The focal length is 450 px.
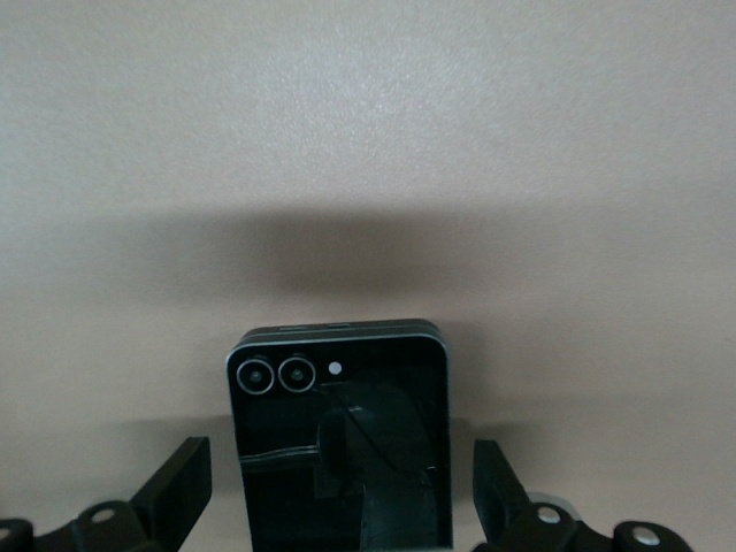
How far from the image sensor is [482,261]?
0.488 ft

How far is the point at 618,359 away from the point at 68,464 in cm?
20.4

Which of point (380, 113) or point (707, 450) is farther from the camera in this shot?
point (707, 450)

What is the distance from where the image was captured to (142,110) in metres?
0.136

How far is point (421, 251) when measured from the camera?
14.8cm

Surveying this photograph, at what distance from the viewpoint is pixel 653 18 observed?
13.2 cm

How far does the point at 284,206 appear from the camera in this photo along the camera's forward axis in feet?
0.470

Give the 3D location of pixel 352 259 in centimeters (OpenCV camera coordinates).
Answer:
(-0.6, -0.7, 14.8)

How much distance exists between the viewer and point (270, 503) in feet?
0.487

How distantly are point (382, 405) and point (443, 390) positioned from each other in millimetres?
20

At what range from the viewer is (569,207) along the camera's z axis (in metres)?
0.145

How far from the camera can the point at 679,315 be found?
15.4cm

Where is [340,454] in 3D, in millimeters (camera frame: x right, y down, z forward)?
(-10, 57, 145)

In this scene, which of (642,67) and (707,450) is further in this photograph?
(707,450)

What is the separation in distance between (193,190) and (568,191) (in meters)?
0.121

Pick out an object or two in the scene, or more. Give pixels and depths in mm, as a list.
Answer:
- square black flip phone (339,432): 144 mm

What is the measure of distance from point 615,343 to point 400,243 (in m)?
0.084
